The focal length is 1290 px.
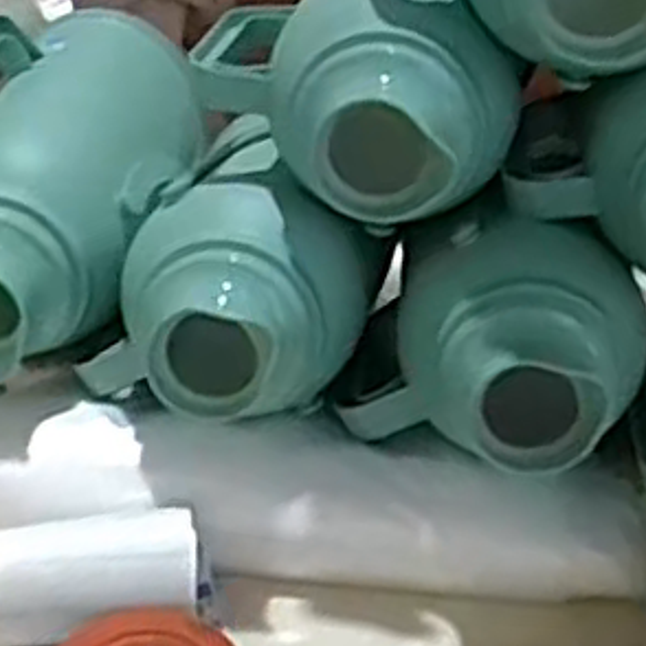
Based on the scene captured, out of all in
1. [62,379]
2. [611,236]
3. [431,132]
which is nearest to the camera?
[431,132]

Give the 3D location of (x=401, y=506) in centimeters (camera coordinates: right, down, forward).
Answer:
(4.6, 10.9, 76.9)

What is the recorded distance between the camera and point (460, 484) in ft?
2.52

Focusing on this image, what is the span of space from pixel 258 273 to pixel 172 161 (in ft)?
0.70

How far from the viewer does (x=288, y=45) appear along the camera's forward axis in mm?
724

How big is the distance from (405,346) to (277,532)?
13.3 cm

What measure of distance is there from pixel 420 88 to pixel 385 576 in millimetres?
288

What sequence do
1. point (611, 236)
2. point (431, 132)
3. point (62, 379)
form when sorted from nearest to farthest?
point (431, 132), point (611, 236), point (62, 379)

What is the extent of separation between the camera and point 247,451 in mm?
783

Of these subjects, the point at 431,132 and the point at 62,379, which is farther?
the point at 62,379

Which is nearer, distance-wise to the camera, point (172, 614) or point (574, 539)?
point (172, 614)

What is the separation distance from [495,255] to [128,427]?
0.796ft

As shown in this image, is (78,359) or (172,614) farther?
(78,359)

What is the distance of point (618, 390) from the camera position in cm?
70.7

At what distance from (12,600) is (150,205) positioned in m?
0.25

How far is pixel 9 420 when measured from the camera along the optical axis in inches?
31.77

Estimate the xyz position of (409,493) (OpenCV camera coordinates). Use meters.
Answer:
(0.052, 0.101, 0.770)

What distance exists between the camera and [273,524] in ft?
2.53

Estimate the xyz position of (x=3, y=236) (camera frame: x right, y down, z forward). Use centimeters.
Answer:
(-18.7, -5.1, 76.5)

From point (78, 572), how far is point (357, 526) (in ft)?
0.54

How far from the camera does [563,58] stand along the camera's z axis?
24.54 inches

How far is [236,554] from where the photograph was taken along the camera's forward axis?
76.9cm

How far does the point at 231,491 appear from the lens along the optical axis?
77.4 centimetres
